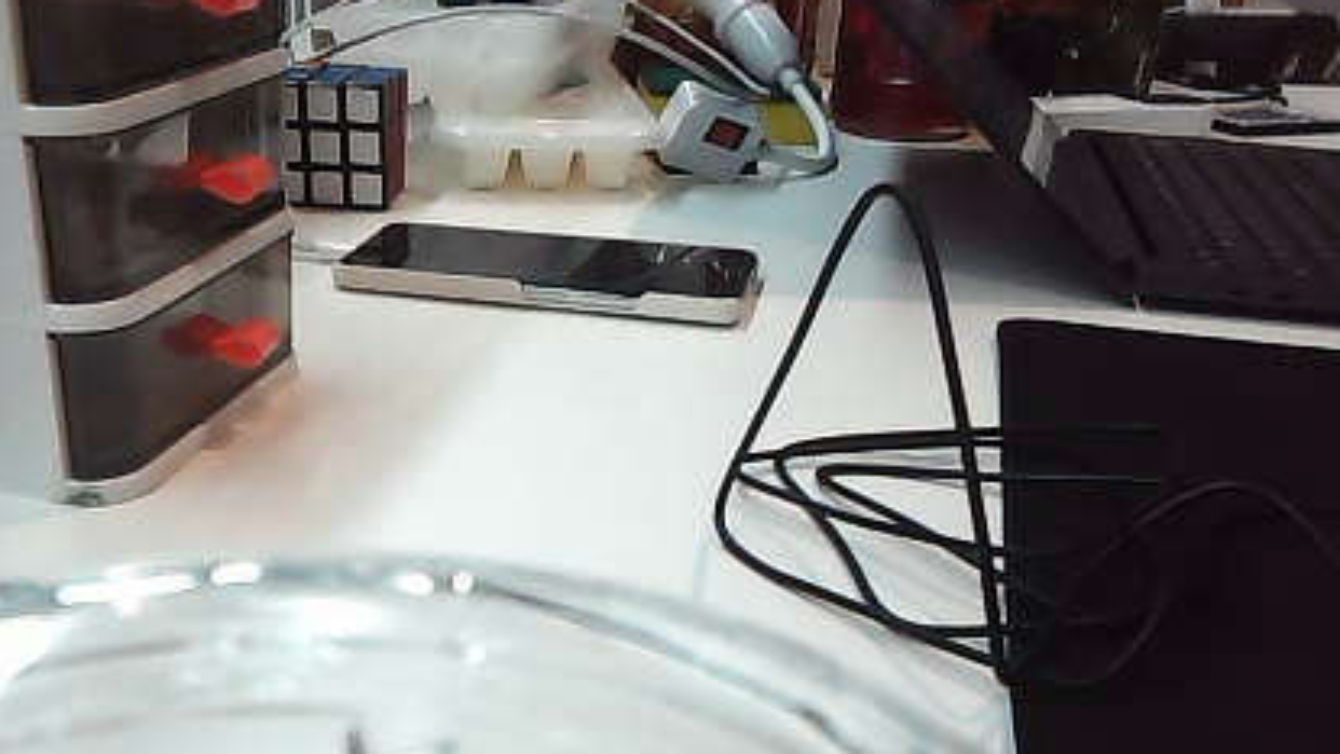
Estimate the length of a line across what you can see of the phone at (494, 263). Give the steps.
True span ≈ 16.4 cm
Endpoints: (352, 250), (755, 289)
Span in pixels = √((755 − 352)² + (289 − 250)²) = 405 px
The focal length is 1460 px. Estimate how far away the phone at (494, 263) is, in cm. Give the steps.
Distance from the camera = focal length × true span / span in pixels = 1460 × 16.4 / 405 = 59.1 cm
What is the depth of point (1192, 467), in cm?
42.7
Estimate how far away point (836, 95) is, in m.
0.895
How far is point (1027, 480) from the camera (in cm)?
41.9
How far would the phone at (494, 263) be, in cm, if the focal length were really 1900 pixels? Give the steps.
Distance from the camera = focal length × true span / span in pixels = 1900 × 16.4 / 405 = 76.9 cm
